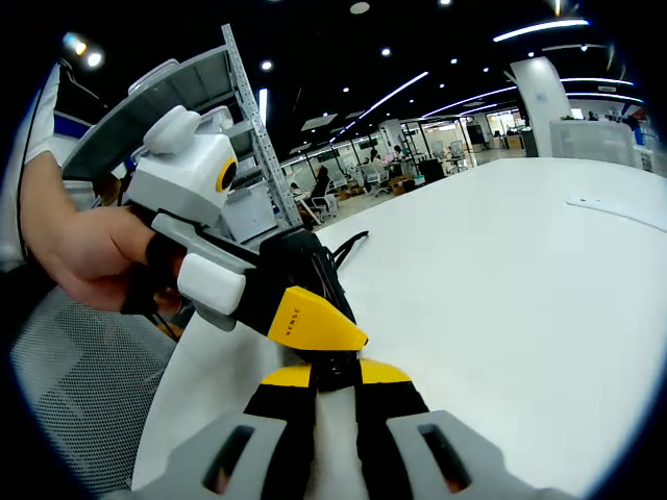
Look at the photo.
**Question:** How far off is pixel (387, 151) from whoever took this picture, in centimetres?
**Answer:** approximately 486.3cm

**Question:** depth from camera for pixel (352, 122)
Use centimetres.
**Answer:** approximately 490.1cm

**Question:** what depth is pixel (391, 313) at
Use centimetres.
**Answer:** approximately 16.4cm

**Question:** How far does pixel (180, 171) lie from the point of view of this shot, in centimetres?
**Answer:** approximately 9.5cm

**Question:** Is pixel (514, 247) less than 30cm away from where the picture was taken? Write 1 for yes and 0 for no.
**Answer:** 1

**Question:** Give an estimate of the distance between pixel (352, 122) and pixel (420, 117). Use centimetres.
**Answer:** approximately 187.0cm

